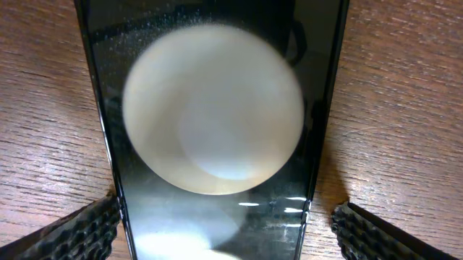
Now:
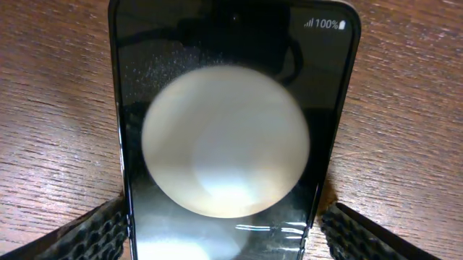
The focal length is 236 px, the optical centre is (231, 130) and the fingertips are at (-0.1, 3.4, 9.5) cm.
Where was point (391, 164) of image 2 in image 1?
[410, 139]
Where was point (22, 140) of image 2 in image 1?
[17, 116]
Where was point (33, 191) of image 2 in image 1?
[32, 170]
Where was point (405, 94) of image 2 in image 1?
[430, 62]
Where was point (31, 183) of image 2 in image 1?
[30, 163]
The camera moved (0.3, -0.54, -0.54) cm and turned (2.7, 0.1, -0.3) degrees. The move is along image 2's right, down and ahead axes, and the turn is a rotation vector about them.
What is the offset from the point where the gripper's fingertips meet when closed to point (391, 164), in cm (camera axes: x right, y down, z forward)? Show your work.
Match in image 1: (410, 139)
Lens distortion: small
Corrected for the turn = (410, 139) rotated by (-2.7, -0.1, 0.3) degrees = (410, 151)
Shift in x = 410 - 391 = 19 px
Pixels from centre = 410 - 231 = 179 px
Depth = (focal length * move right - pixels from centre * move ahead) / shift = (236 * 0.3 - 179 * (-0.54)) / 19 = (70.8 - (-96.66)) / 19 = 167.46 / 19 = 8.8 cm
Right of the camera = (x - centre x) * depth / focal length = (391 - 231) * 8.8 / 236 = 6.0 cm
Down from the camera = (y - centre y) * depth / focal length = (164 - 130) * 8.8 / 236 = 1.3 cm
From the fingertips = (right, down, depth) - fingertips = (6.0, 1.3, 8.8) - (-0.1, 3.4, 9.5) = (6.1, -2.1, -0.7) cm
Between the fingers? no
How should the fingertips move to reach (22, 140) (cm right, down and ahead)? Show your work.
Match in image 1: (17, 116)
Lens distortion: small
Corrected for the turn = (17, 116) rotated by (-2.7, -0.1, 0.3) degrees = (17, 126)
Shift in y = 126 - 140 = -14 px
Pixels from centre = 126 - 130 = -4 px
Depth = (focal length * move down - pixels from centre * move ahead) / shift = (236 * (-0.54) - (-4) * (-0.54)) / (-14) = (-127.44 - 2.16) / (-14) = -129.6 / (-14) = 9.3 cm
Right of the camera = (x - centre x) * depth / focal length = (22 - 231) * 9.3 / 236 = -8.2 cm
Down from the camera = (y - centre y) * depth / focal length = (140 - 130) * 9.3 / 236 = 0.4 cm
From the fingertips = (right, down, depth) - fingertips = (-8.2, 0.4, 9.3) - (-0.1, 3.4, 9.5) = (-8.1, -3.0, -0.2) cm
Between the fingers? no
